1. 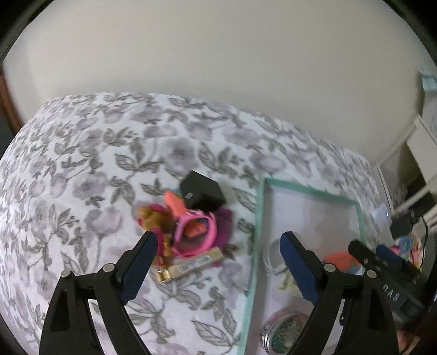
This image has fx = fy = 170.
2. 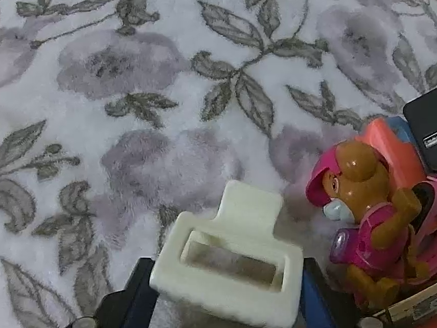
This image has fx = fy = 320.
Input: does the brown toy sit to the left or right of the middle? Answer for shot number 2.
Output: Right
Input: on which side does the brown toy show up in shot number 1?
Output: Left
